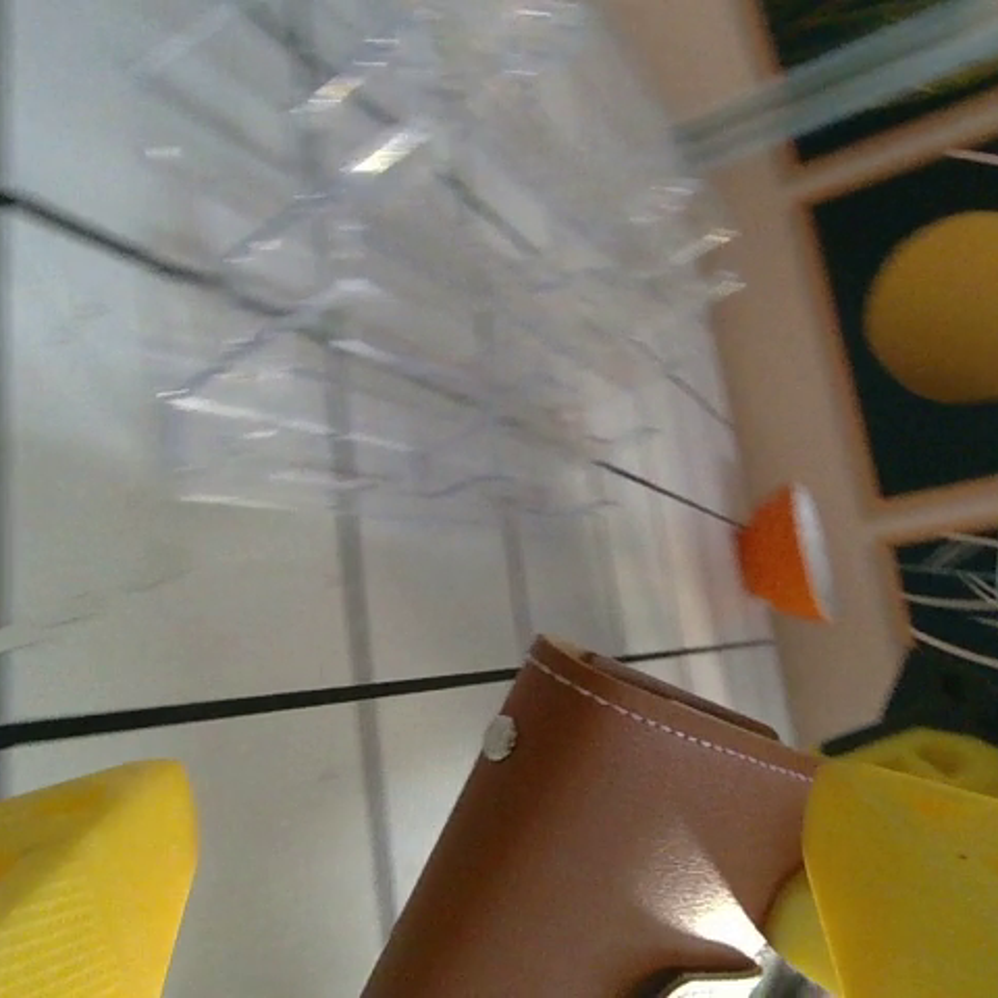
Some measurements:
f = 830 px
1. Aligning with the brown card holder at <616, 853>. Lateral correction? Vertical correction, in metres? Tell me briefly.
Approximately 0.019 m right and 0.036 m down.
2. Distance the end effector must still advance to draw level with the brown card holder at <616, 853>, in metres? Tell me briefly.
Something like 0.023 m.
